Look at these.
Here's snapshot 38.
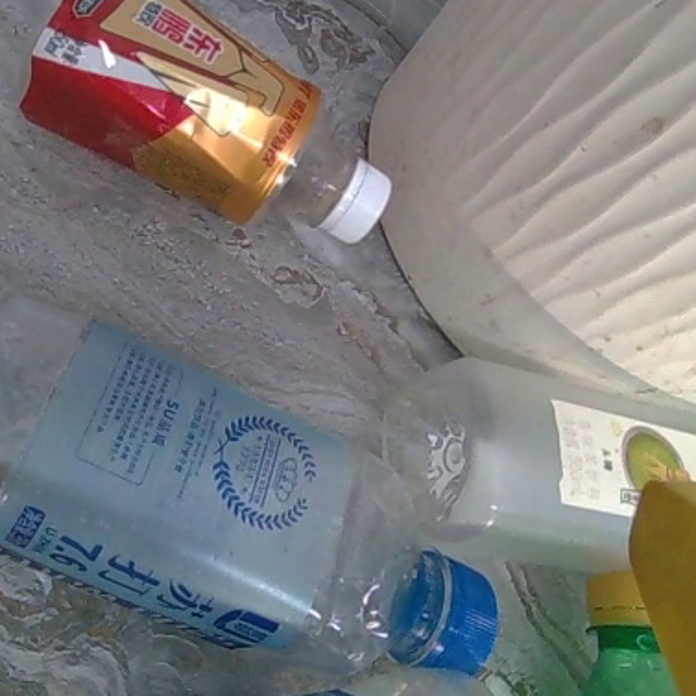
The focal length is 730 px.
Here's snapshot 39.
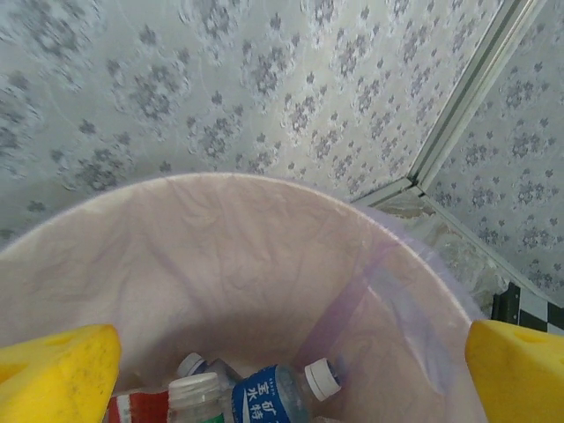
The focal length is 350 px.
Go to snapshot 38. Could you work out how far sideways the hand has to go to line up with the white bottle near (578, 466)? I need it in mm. Just about 98 mm to the right.
